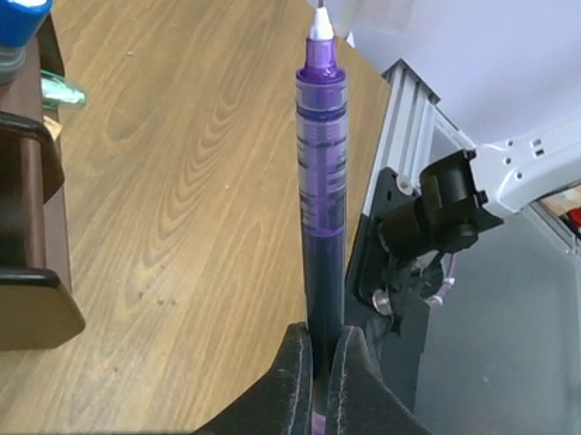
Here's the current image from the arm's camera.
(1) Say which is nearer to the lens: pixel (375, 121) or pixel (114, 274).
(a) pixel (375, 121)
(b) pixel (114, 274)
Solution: (b) pixel (114, 274)
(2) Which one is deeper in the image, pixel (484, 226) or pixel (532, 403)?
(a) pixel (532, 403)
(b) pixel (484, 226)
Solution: (a) pixel (532, 403)
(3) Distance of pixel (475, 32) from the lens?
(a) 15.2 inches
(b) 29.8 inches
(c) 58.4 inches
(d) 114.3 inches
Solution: (b) 29.8 inches
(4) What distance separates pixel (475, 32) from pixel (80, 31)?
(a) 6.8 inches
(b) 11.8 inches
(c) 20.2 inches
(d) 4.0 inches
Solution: (c) 20.2 inches
